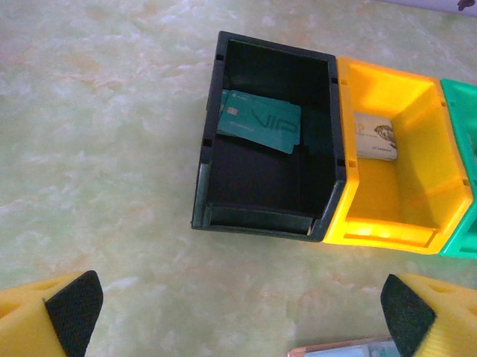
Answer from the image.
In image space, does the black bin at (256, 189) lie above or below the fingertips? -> Above.
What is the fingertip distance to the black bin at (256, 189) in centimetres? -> Roughly 20.8 cm.
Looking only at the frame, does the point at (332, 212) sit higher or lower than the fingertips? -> Higher.
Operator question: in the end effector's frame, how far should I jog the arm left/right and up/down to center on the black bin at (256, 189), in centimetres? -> 1.3 cm to the right and 8.5 cm down.
